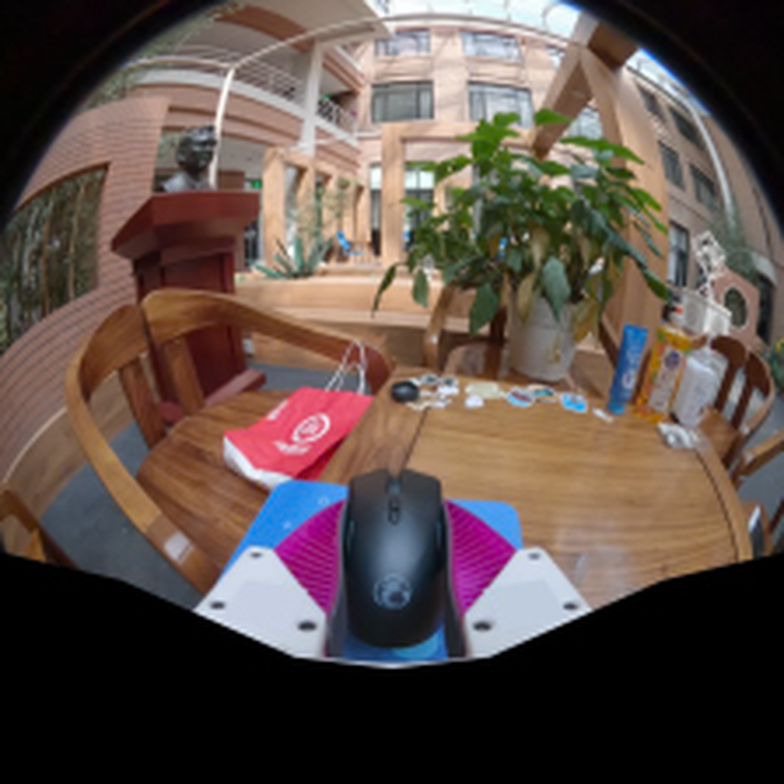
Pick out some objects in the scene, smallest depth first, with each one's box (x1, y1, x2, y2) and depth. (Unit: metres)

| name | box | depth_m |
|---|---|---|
| blue mouse pad | [224, 480, 522, 662] | 0.291 |
| blue cylindrical can | [606, 326, 648, 416] | 0.382 |
| wooden chair | [66, 290, 354, 592] | 0.467 |
| colorful sticker | [560, 392, 588, 413] | 0.480 |
| colorful sticker | [508, 388, 536, 406] | 0.488 |
| colorful sticker | [528, 385, 556, 402] | 0.500 |
| colorful sticker | [466, 382, 504, 399] | 0.510 |
| red paper bag | [224, 360, 371, 490] | 0.621 |
| green potted plant | [374, 112, 668, 382] | 0.708 |
| wooden chair | [424, 287, 508, 371] | 0.835 |
| red wooden pedestal | [112, 192, 262, 402] | 0.917 |

